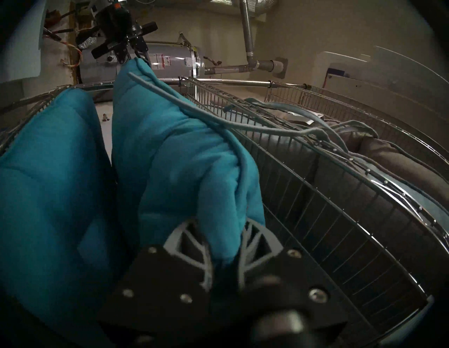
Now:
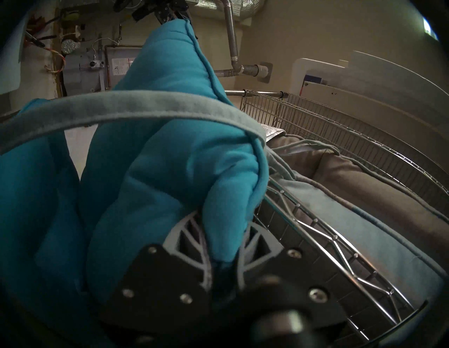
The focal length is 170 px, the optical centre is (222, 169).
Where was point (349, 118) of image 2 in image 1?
[373, 111]
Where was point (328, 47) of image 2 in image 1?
[345, 43]
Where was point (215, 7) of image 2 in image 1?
[230, 3]
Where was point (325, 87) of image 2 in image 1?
[349, 79]
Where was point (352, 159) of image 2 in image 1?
[390, 143]
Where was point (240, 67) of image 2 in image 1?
[255, 62]
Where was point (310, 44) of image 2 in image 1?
[326, 40]
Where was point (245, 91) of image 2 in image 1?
[270, 82]
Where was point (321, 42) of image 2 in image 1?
[337, 38]
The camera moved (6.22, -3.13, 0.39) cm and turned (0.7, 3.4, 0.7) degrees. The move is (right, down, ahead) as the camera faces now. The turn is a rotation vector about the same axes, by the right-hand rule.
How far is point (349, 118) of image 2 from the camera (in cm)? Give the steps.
Match in image 1: (373, 111)
Lens distortion: too large to triangulate
Depth ≈ 58.9 cm
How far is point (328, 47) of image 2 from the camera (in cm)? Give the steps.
Match in image 1: (345, 43)
Lens distortion: too large to triangulate
Depth ≈ 158.1 cm
